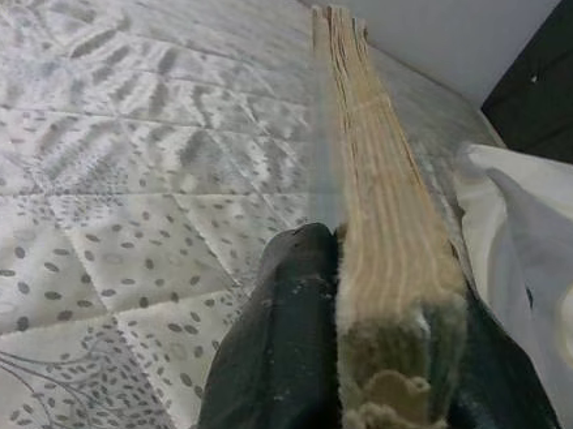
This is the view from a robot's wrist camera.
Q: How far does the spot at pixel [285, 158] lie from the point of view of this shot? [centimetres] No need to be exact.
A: 58 cm
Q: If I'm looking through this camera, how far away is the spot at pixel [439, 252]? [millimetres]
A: 66 mm
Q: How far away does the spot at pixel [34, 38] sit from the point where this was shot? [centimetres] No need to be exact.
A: 51 cm
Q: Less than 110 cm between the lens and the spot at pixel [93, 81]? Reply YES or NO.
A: YES
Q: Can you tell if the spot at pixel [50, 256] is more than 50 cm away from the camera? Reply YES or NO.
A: NO
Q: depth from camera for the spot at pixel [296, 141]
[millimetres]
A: 638 mm
